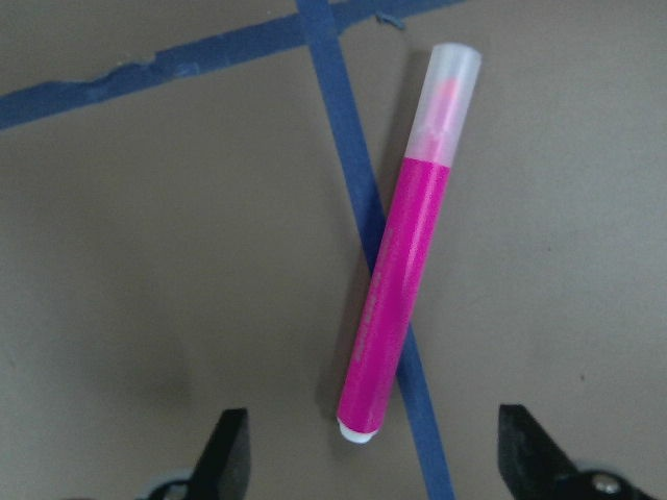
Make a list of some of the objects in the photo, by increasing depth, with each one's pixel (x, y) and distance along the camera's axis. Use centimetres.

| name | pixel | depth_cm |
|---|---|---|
| pink marker | [452, 70] | 14.7 |
| blue tape | [384, 18] | 15.2 |
| blue tape | [318, 21] | 15.2 |
| blue tape | [239, 46] | 15.2 |

